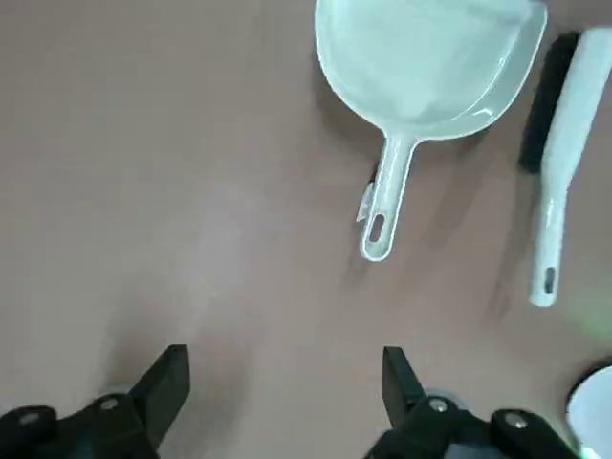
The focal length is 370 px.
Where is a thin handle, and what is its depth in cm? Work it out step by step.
Pixel: (389, 184)
Opposite edges: (370, 260), (403, 135)
Span in pixels = sqrt((403 - 370)^2 + (260 - 135)^2) = 129 px
Real span ≈ 12.8 cm
Distance from the camera = focal length * real span / span in pixels = 370 * 12.8 / 129 = 36.7 cm
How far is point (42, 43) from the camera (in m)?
0.398
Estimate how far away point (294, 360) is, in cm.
50.5
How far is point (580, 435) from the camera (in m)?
0.511
